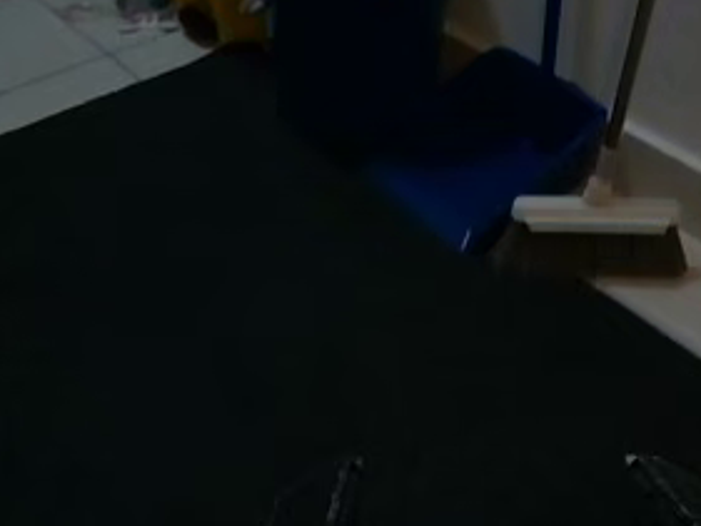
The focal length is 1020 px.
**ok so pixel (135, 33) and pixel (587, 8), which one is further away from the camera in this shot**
The more distant is pixel (135, 33).

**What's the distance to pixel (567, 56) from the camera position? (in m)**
The camera is 1.33 m from pixel (567, 56).

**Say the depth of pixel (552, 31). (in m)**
1.32 m, roughly.

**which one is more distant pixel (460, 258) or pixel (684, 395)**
Farther: pixel (460, 258)

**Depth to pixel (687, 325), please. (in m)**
Roughly 1.14 m from the viewpoint.

